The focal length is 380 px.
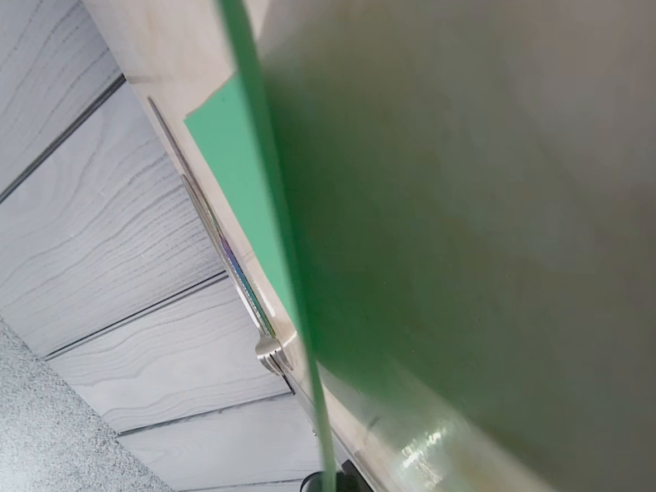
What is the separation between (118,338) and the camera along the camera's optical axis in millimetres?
431

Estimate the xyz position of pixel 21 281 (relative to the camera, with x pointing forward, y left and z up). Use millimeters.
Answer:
(384, 308, -34)

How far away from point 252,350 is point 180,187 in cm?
21.6

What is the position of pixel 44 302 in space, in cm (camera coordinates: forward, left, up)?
(39.6, 29.5, -5.6)

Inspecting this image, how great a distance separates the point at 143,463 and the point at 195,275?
24.3cm

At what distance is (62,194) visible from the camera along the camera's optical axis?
381mm

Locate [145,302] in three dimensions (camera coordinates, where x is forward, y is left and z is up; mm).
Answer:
(435, 209, -62)

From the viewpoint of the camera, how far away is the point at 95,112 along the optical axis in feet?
1.230

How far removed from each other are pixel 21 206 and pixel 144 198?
106 millimetres

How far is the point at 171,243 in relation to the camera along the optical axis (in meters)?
0.430

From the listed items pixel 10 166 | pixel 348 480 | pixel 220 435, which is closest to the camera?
pixel 348 480

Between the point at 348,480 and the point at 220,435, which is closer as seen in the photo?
the point at 348,480

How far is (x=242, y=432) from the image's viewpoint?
52.6cm

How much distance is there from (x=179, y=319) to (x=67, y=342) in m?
0.114

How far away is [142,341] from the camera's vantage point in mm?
443

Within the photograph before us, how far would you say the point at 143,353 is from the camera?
1.463 feet

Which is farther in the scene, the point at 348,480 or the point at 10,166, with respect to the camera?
the point at 10,166

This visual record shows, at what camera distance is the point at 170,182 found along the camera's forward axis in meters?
0.414

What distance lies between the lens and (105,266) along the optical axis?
409mm

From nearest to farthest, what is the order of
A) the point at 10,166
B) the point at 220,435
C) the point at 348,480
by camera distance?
1. the point at 348,480
2. the point at 10,166
3. the point at 220,435

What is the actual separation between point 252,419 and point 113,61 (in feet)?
1.423

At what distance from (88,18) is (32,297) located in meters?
0.259

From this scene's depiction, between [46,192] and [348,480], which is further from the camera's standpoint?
[46,192]
